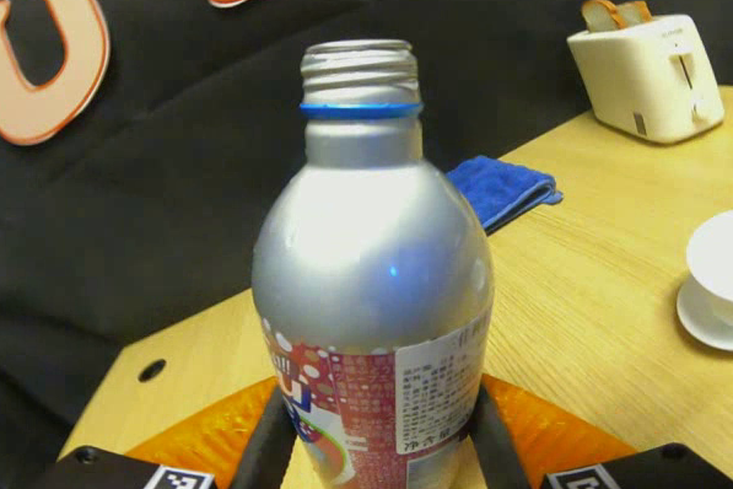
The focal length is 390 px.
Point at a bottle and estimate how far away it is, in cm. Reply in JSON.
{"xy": [371, 248], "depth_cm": 7.8}
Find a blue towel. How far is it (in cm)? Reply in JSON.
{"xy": [502, 187], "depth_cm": 44.5}
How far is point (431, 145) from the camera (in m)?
0.555
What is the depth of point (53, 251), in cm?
47.1
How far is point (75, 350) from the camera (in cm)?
53.7
